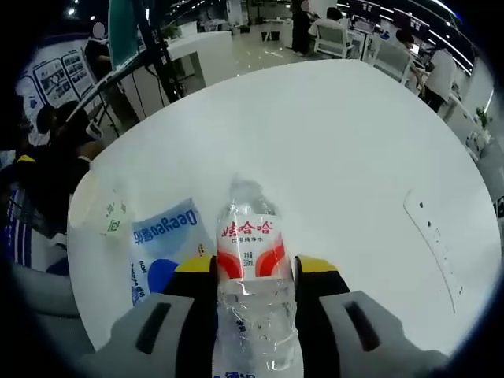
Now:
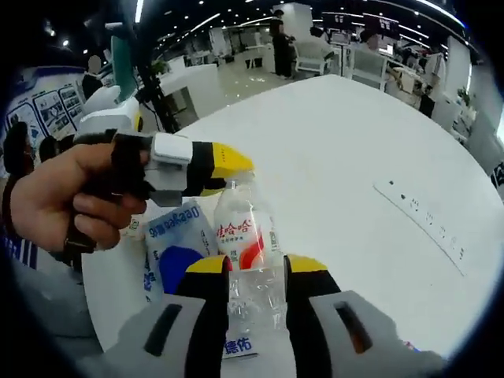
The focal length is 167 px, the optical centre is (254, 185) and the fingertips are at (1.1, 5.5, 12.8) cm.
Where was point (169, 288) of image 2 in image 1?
[158, 289]
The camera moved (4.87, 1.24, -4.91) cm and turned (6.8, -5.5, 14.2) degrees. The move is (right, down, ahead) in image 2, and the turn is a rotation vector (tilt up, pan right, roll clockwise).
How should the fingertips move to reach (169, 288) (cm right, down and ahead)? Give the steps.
Same point in image 1: (158, 289)
Lens distortion: too large to triangulate
Depth ~ 16.1 cm
Right of the camera ~ -10.8 cm
Down from the camera ~ 13.1 cm
Offset = (right, down, depth) - fingertips = (-10.8, 13.1, 16.1) - (1.1, 5.5, 12.8) = (-11.9, 7.6, 3.3) cm
Is that point where the fingertips would close? no
